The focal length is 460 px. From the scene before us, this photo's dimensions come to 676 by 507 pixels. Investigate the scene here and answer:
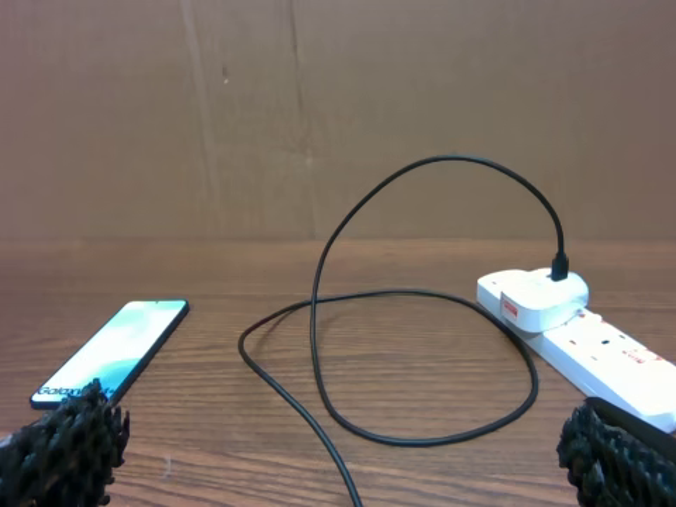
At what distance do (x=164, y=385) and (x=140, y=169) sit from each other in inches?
15.19

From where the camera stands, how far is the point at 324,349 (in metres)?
0.425

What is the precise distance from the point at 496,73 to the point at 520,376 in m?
0.352

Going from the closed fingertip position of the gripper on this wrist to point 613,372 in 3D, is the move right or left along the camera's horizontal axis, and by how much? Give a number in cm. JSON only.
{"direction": "right", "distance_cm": 19.7}

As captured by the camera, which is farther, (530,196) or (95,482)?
(530,196)

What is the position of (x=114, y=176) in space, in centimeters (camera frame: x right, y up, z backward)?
(-33.0, 11.4, -68.6)

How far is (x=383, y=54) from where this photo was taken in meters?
0.543

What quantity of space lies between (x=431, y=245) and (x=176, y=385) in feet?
1.173

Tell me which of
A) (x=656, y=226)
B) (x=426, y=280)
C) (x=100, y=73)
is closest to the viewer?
(x=426, y=280)

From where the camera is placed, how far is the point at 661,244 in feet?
1.797

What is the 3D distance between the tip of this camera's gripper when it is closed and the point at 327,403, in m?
0.273

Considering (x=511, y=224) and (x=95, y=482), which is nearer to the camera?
(x=95, y=482)

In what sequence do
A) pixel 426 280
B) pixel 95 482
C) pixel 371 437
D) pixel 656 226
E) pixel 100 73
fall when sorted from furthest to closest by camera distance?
1. pixel 100 73
2. pixel 656 226
3. pixel 426 280
4. pixel 371 437
5. pixel 95 482

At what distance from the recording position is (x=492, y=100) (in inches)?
21.25

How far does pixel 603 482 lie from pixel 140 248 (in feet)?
2.294

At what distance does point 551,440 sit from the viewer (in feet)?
1.004

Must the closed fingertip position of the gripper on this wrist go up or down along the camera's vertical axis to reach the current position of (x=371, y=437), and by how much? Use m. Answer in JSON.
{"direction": "down", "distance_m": 0.095}

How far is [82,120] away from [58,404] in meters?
0.440

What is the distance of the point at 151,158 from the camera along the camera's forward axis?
2.170 feet

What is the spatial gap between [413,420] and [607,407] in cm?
26.7

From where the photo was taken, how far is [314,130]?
597 mm

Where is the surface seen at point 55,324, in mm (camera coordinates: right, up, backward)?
(-310, -78, -511)

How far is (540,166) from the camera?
559mm

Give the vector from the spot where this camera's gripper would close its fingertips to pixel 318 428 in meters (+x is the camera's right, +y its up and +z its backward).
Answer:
(-0.016, -0.084, -0.216)

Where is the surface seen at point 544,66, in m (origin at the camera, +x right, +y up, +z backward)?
(0.238, 0.215, -0.513)

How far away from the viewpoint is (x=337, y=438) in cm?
32.7
